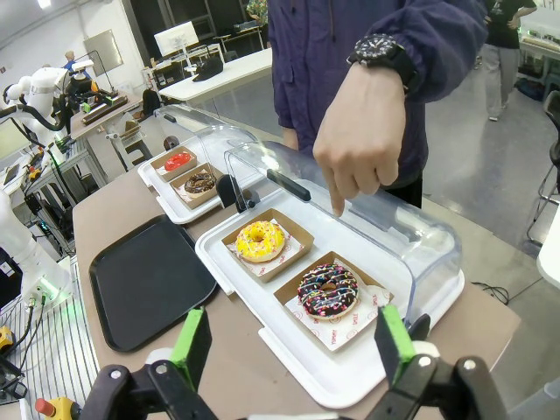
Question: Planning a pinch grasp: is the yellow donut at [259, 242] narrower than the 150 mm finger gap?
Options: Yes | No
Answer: Yes

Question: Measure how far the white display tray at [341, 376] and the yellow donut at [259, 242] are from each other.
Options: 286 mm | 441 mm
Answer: 286 mm

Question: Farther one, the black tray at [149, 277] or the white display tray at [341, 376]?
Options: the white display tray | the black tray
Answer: the black tray

